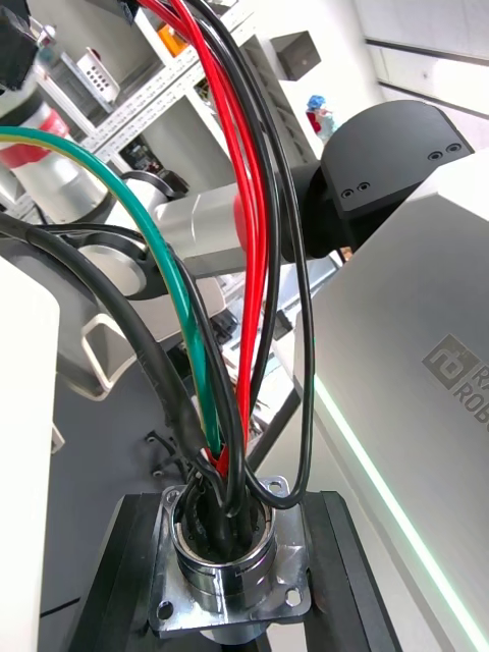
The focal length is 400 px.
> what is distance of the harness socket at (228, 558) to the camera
3.4 inches.
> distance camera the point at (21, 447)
About 23.4 inches from the camera.
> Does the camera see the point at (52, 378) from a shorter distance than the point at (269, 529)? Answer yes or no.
no
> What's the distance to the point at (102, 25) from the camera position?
The camera is 77.9 inches from the point at (102, 25).
